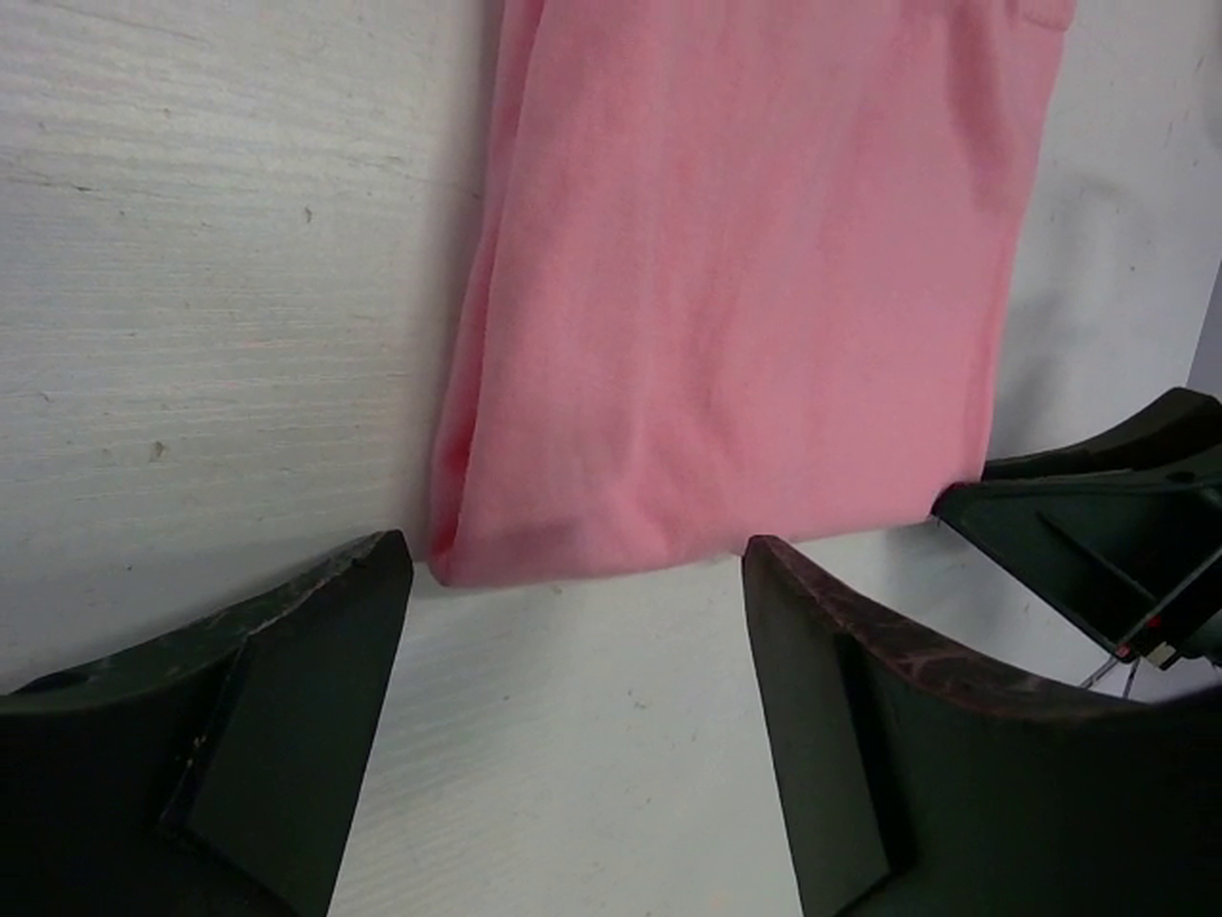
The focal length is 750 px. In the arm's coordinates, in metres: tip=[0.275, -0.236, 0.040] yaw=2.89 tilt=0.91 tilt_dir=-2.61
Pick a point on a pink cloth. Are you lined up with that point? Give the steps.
Pink cloth: at (736, 304)
Where the gripper would land if lowered vertically: (539, 536)
Error right in the picture ≈ 0.065 m
Error up in the picture ≈ 0.044 m
Picture right, in the arm's axes = (cos(yaw), sin(yaw)) = (cos(2.89), sin(2.89)) = (-0.969, 0.249)
Picture up, in the arm's axes = (-sin(yaw), cos(yaw)) = (-0.249, -0.969)
Move = error right × picture right + error up × picture up = 0.065 × (-0.969, 0.249) + 0.044 × (-0.249, -0.969) = (-0.074, -0.026) m
Goal = tip + move = (0.275, -0.236) + (-0.074, -0.026) = (0.201, -0.262) m
Length of the move = √((-0.074)² + (-0.026)²) = 0.078 m
Lined up (within 0.02 m)? 0.078 ≥ 0.02, so no
